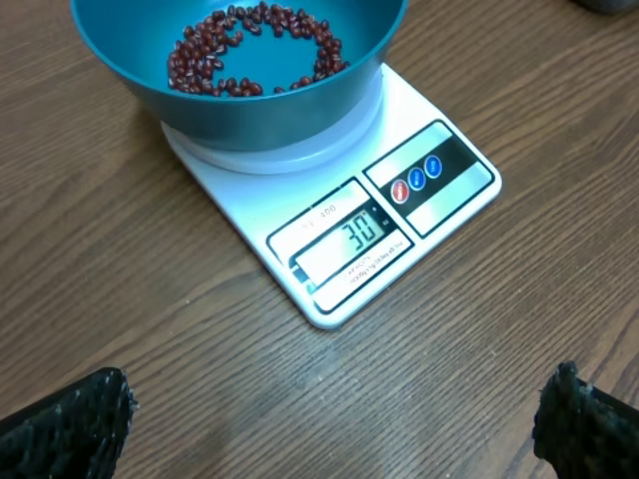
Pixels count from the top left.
The camera is separated from pixel (76,341) by 244mm.
Comparing pixel (591,216) and pixel (557,354), the smaller distance from the camera belongs to pixel (557,354).
Along the camera's viewing axis, pixel (433,417) is 223mm out.
Between pixel (60,201) and pixel (393,417), the more distant from the lens is pixel (60,201).
The real-world distance between pixel (60,201) and pixel (433,417) is approximately 259mm.
Relative to the camera, pixel (257,121) sits at a depth of 201mm.
Measured point to point, pixel (76,341) and pixel (393,417) are 177mm apart.
